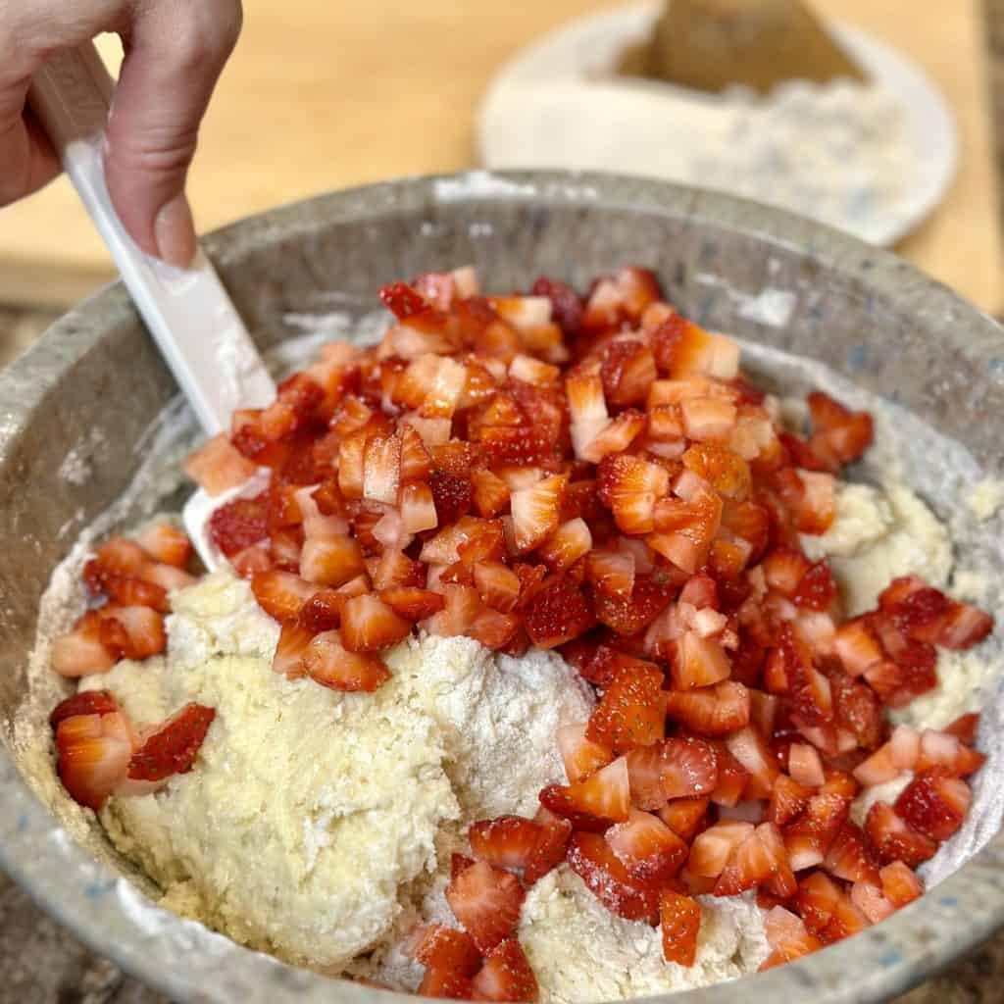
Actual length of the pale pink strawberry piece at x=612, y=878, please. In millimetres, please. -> 31 millimetres
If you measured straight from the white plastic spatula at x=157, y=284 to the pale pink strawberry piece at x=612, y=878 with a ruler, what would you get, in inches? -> 8.5 inches
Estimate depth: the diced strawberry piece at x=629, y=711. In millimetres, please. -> 493 millimetres
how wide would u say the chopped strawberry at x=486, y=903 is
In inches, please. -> 0.7 inches
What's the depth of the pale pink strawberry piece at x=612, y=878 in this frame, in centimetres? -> 48.5 centimetres
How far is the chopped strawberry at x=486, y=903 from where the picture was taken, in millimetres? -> 478 millimetres
